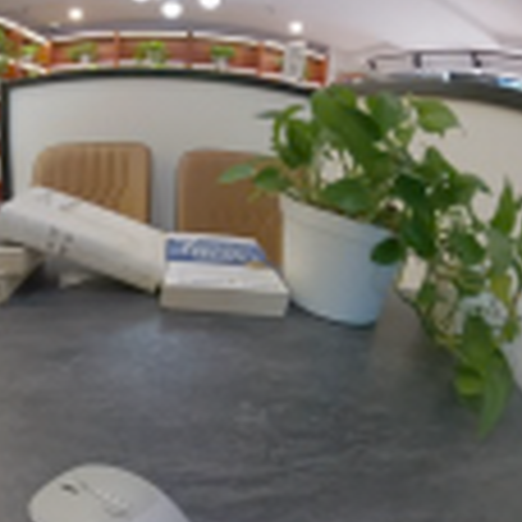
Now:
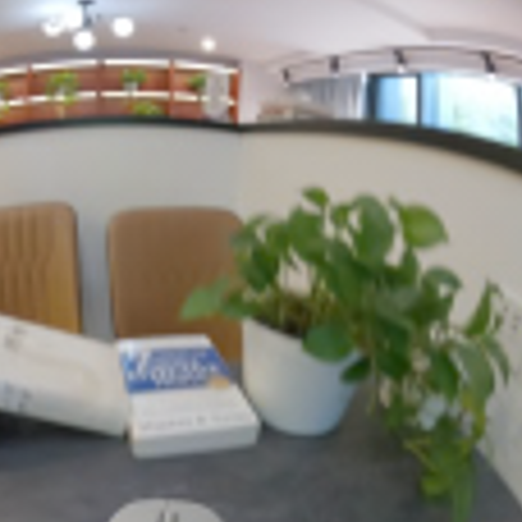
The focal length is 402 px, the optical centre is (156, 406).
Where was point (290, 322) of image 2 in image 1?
[324, 204]
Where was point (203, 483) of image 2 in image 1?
[224, 333]
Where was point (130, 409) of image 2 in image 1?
[166, 268]
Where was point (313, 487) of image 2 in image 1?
[337, 358]
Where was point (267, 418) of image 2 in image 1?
[300, 301]
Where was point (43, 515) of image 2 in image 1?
[60, 336]
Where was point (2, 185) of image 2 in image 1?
[83, 123]
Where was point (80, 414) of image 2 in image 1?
[115, 263]
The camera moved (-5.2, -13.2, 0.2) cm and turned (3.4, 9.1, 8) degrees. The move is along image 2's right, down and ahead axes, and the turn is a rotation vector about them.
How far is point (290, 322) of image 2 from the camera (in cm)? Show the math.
In image 1: (324, 204)
Lens distortion: too large to triangulate
Depth ≈ 41.4 cm
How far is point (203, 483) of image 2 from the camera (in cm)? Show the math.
In image 1: (224, 333)
Lens distortion: small
With the camera's turn undone = (224, 333) rotated by (-3.4, -9.1, -8) degrees = (150, 354)
Disparity in y = 354 - 483 = -129 px
Pixels from centre = 354 - 406 = -52 px
Depth = (focal length · move down - pixels from centre · move ahead) / disparity = (402 · (-13.2) - (-52) · 0.2) / (-129) = (-5306.4 - (-10.4)) / (-129) = -5296 / (-129) = 41.1 cm
